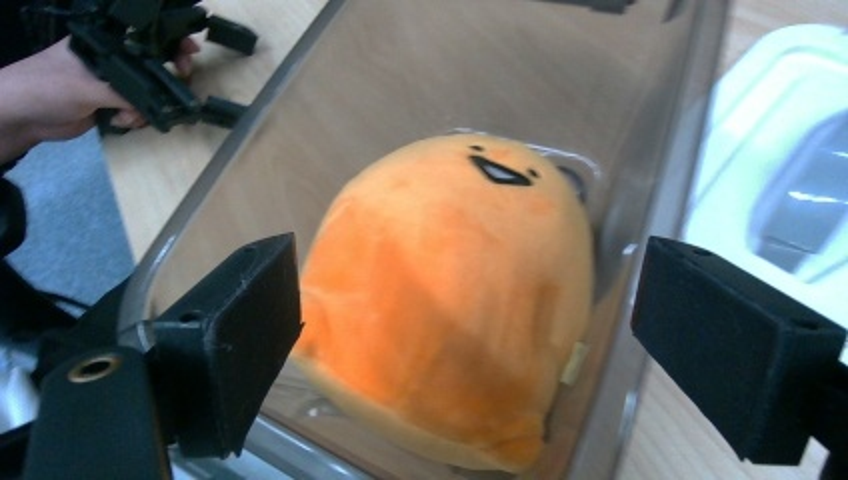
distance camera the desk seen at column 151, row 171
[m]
About 0.357 meters from the camera.
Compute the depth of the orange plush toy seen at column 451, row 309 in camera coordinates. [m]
It's 0.146 meters away.
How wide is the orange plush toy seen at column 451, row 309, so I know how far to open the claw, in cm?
About 11.4 centimeters, judging by the image.
